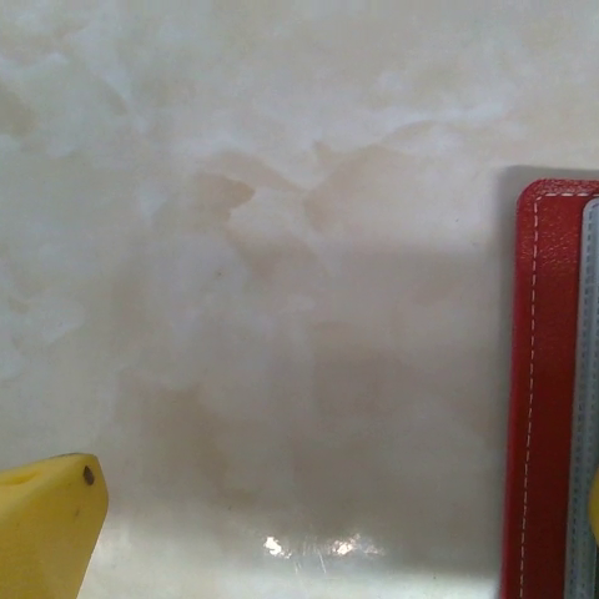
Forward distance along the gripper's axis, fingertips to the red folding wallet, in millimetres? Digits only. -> 32
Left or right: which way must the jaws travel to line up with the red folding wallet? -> right
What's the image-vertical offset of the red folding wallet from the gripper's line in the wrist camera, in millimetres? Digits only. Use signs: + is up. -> 46
